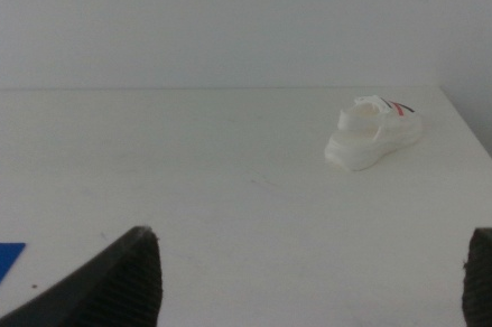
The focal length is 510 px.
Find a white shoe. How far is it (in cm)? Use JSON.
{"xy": [379, 124], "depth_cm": 47.7}
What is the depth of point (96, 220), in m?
0.404
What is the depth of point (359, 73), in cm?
65.4
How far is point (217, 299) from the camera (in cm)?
32.7
